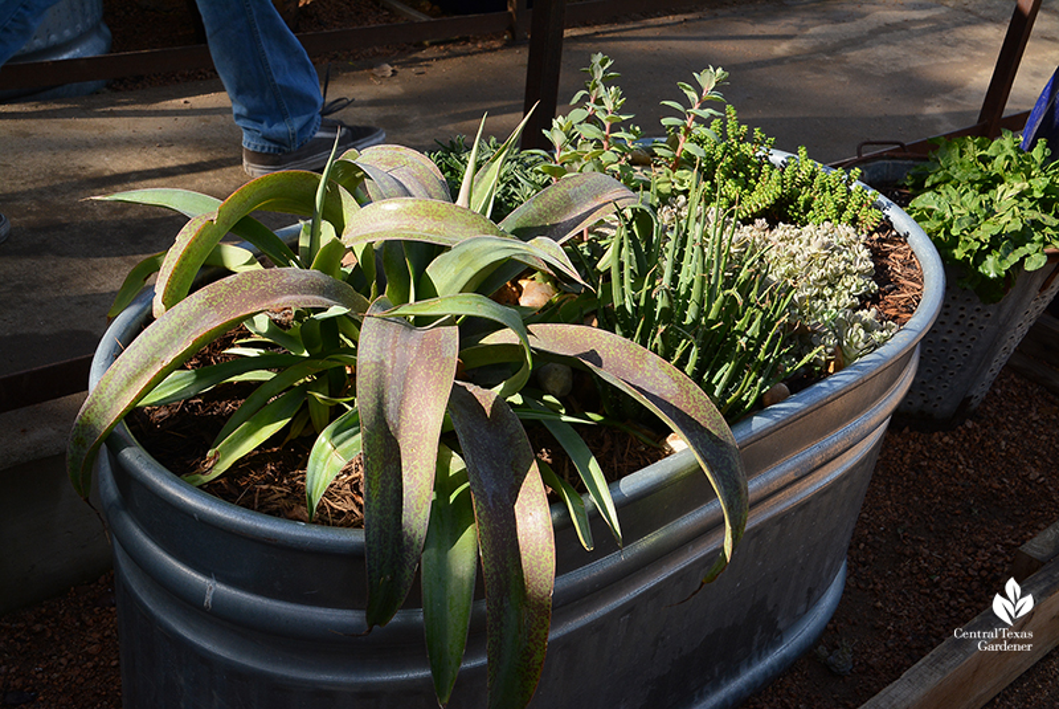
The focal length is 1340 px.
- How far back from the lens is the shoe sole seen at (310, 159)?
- 272.1 cm
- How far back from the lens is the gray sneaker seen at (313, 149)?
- 274.9 cm
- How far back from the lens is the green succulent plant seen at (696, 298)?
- 160.4 cm
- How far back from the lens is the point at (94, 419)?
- 136.1 cm
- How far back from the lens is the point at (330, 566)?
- 135.1 cm
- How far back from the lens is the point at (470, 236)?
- 144.7 cm
